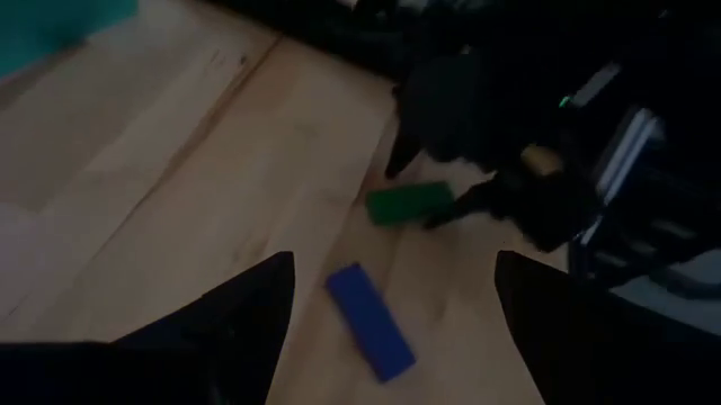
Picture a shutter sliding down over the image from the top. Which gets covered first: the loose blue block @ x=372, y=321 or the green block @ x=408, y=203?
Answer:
the green block
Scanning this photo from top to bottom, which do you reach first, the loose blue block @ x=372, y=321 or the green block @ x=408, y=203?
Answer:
the green block
